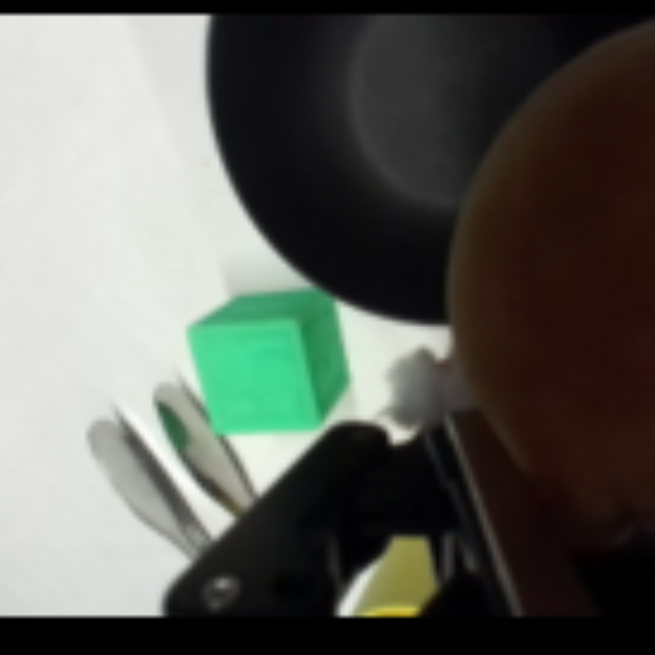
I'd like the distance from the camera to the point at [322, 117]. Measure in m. 0.265 meters.
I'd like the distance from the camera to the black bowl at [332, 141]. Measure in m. 0.267 meters.
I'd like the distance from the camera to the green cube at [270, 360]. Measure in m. 0.270 meters.
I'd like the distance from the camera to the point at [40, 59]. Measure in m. 0.313 meters.
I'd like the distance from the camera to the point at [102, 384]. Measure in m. 0.369 meters.
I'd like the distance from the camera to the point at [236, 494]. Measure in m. 0.349 meters.
